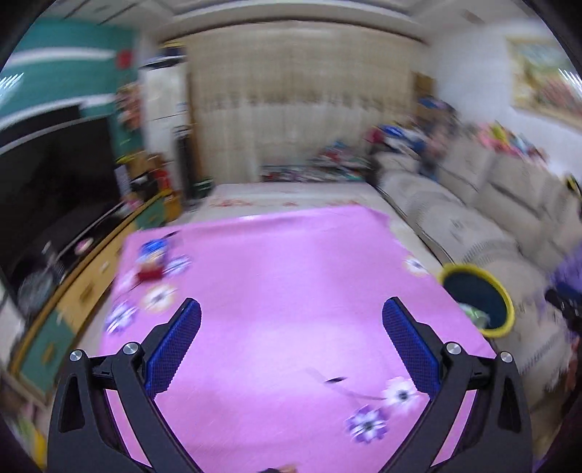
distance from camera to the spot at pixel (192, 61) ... 194.3 cm
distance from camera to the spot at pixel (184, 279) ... 36.2 cm
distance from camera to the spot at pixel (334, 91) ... 224.4 cm
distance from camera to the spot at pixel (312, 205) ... 192.3 cm
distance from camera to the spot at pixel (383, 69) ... 199.9 cm
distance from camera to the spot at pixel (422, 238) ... 133.9 cm
